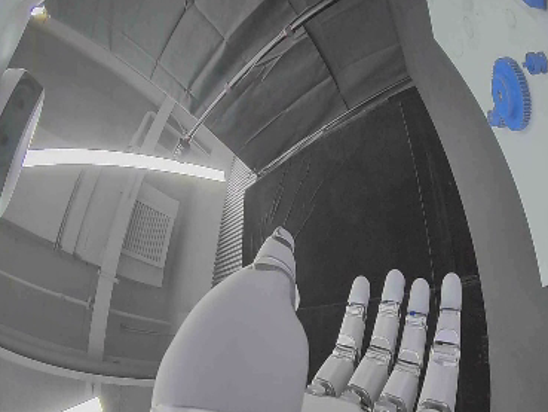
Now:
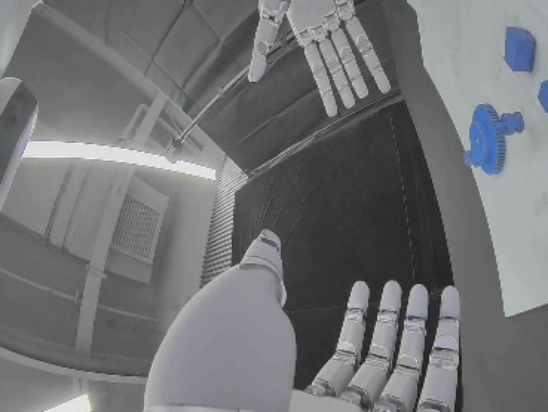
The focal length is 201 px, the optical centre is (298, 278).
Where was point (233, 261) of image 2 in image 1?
[244, 261]
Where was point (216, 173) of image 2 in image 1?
[224, 174]
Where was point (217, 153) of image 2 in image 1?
[226, 154]
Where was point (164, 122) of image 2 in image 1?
[171, 128]
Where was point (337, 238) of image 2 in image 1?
[351, 231]
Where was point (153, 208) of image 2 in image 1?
[164, 213]
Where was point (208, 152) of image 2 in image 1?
[216, 154]
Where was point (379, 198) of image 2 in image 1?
[392, 188]
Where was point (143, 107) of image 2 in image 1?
[150, 114]
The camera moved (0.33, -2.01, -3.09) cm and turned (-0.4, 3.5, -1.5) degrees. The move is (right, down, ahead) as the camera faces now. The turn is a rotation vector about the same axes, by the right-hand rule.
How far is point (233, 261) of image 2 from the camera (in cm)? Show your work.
Match in image 1: (244, 261)
Lens distortion: small
Without the rotation = (244, 261) rotated by (0.4, -3.5, 1.5) degrees = (231, 258)
Shift in y = 258 − 261 = -3 px, too small to triangulate
Depth ≈ 126.0 cm
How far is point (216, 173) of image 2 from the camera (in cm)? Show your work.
Match in image 1: (224, 174)
Lens distortion: too large to triangulate
Depth ≈ 174.6 cm
